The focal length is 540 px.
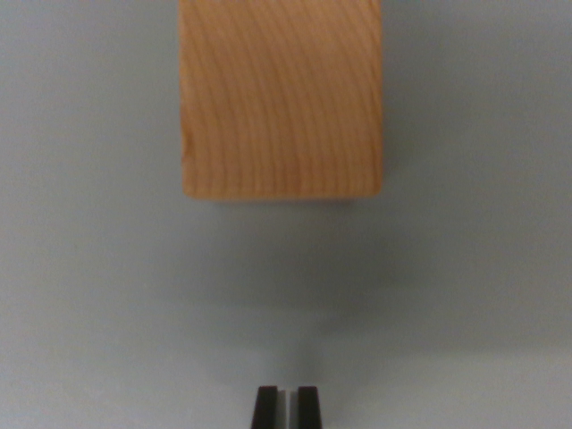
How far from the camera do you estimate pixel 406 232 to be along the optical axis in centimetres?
16.2

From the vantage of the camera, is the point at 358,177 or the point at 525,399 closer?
the point at 358,177

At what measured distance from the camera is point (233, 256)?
161mm

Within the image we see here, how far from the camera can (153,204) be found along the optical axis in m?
0.161

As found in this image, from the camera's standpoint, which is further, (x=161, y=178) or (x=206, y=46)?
(x=161, y=178)

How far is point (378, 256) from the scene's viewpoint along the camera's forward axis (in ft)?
0.532

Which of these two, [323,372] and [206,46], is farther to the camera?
[323,372]

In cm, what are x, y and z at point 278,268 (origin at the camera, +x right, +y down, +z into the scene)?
(-0.3, 1.4, 16.2)

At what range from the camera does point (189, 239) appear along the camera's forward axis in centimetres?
16.1

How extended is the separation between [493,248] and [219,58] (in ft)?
0.323

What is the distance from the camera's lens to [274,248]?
162 millimetres

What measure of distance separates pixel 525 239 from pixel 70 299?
0.135m

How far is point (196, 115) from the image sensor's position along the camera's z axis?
11.7cm

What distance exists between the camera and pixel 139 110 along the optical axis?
161 mm

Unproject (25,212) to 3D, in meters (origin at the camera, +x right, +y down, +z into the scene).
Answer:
(-0.077, -0.002, 0.160)

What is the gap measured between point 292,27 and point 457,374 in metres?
0.110

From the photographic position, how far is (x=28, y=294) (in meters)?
0.161

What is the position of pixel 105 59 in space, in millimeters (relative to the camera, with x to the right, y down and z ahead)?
(-54, -47, 160)

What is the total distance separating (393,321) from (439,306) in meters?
0.014

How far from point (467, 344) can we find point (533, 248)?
0.035 meters

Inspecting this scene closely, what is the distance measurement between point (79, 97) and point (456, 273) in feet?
0.401
